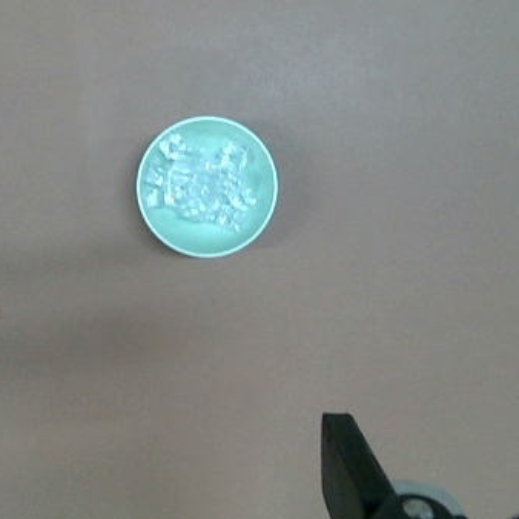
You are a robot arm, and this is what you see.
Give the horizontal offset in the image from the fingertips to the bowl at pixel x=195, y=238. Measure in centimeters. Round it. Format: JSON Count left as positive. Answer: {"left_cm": -2}
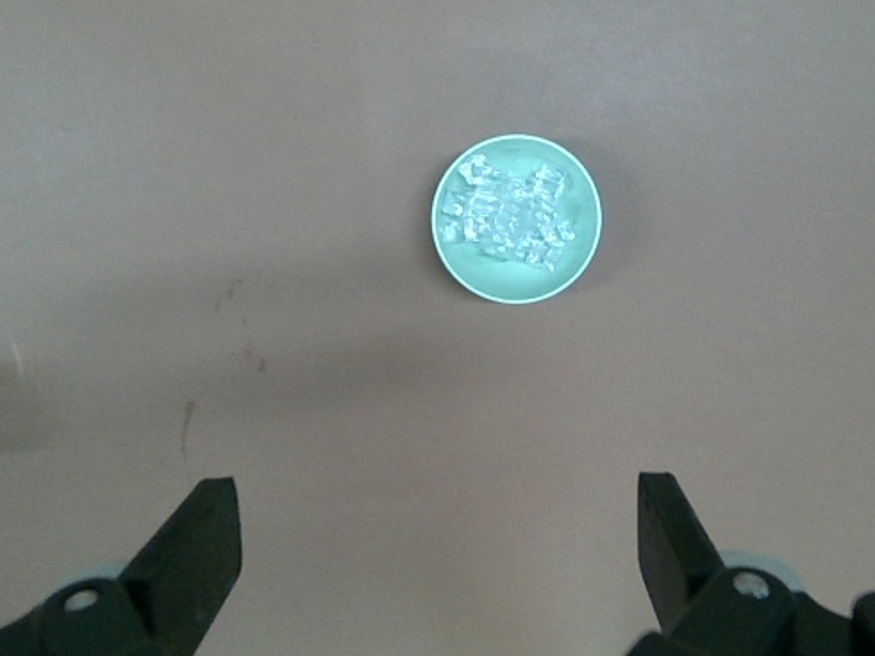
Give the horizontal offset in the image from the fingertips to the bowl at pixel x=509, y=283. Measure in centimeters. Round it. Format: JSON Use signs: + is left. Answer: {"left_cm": -4}
